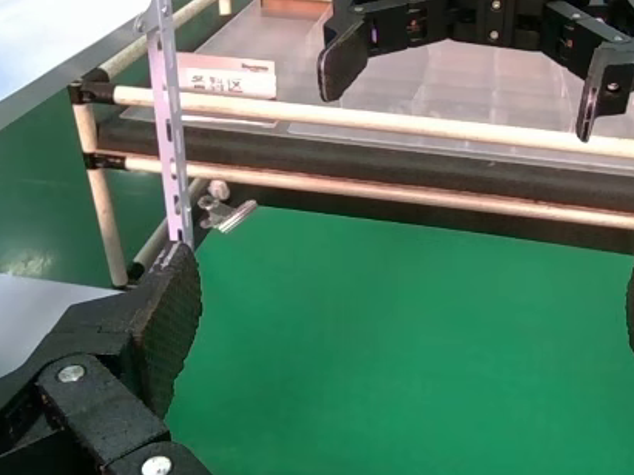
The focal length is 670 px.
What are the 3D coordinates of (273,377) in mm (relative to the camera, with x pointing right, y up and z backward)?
(-41, -138, -675)

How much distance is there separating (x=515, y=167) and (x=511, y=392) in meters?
0.547

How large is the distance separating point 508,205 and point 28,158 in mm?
2437

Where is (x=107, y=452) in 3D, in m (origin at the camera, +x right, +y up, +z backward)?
(-0.028, -0.029, -0.094)

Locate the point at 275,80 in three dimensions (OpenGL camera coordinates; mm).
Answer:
(-83, 325, -1402)

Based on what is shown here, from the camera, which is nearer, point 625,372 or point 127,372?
point 127,372

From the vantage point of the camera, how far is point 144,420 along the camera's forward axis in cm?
10.0

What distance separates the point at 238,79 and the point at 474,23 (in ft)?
3.360

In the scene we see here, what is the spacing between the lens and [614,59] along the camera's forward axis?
28.3 cm

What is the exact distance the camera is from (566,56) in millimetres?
334

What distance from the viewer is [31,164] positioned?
115.68 inches

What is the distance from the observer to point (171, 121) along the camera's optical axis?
0.852 metres

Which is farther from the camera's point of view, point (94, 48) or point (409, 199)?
point (409, 199)

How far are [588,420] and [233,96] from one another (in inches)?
34.71

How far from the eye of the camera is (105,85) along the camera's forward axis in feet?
4.505

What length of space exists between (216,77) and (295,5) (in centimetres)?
64.1

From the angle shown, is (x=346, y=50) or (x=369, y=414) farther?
(x=369, y=414)

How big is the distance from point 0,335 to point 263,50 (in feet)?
2.765

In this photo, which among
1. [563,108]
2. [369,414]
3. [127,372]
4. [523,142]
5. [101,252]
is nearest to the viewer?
[127,372]

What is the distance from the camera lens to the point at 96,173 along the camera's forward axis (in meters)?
1.497

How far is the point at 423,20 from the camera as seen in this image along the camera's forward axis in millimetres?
349

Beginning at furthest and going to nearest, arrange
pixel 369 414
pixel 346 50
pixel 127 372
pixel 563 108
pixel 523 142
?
pixel 563 108
pixel 523 142
pixel 369 414
pixel 346 50
pixel 127 372

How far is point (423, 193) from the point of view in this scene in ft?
3.846
